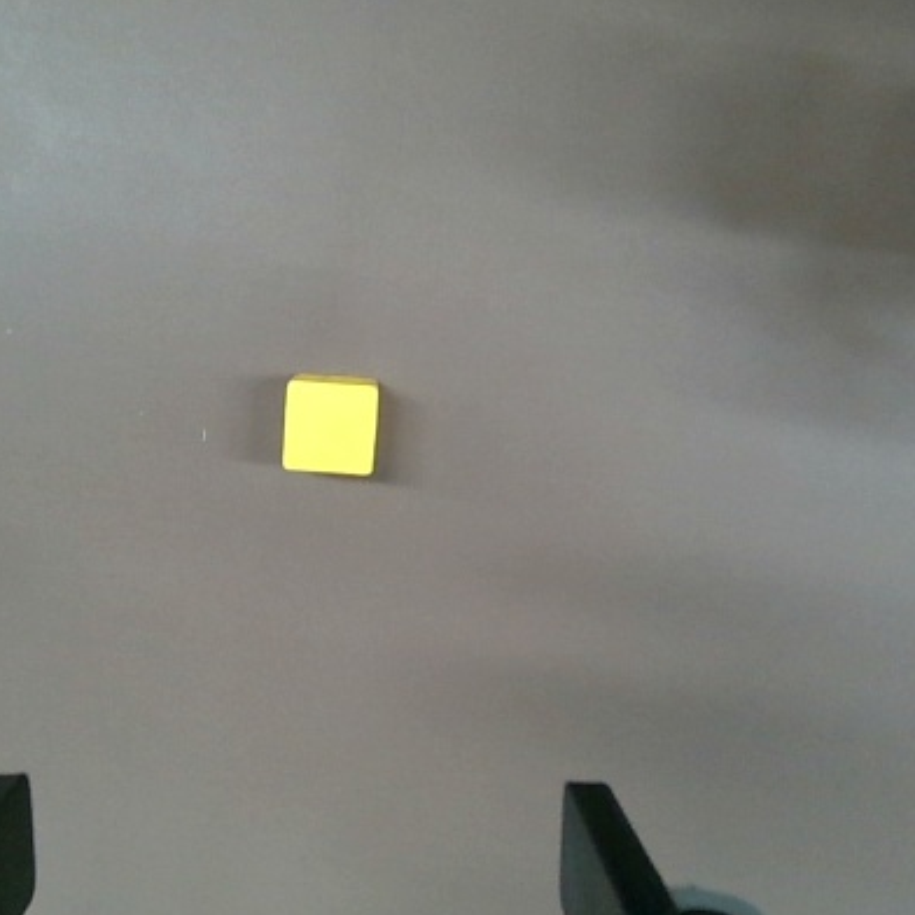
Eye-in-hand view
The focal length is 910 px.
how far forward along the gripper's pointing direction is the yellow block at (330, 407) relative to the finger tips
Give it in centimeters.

33.2

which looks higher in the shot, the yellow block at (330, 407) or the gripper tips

the yellow block at (330, 407)

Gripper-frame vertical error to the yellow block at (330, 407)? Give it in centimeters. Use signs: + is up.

5.8

